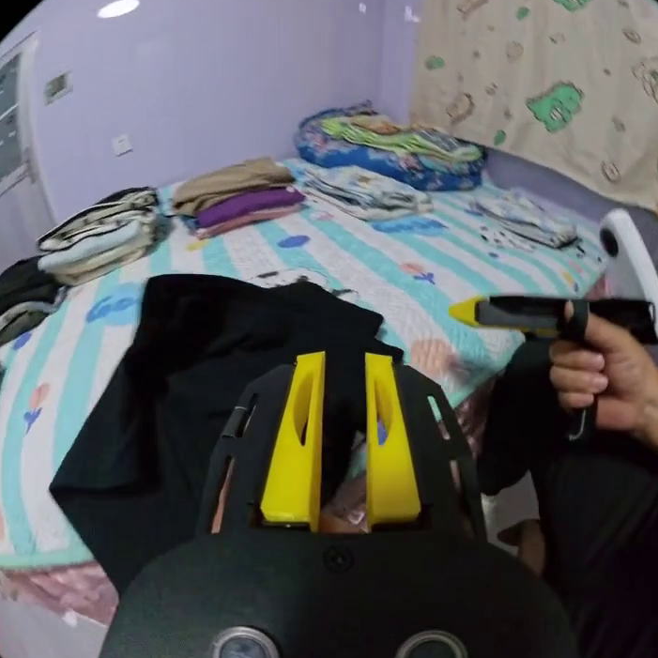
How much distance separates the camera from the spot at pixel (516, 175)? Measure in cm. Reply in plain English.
The spot at pixel (516, 175) appears at a camera distance of 101.3cm.

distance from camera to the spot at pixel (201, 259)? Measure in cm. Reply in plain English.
From where the picture was taken, the spot at pixel (201, 259) is about 60.6cm away.

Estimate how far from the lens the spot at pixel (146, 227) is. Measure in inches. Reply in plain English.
The distance between the lens and the spot at pixel (146, 227) is 24.8in.

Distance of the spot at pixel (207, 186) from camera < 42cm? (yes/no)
No

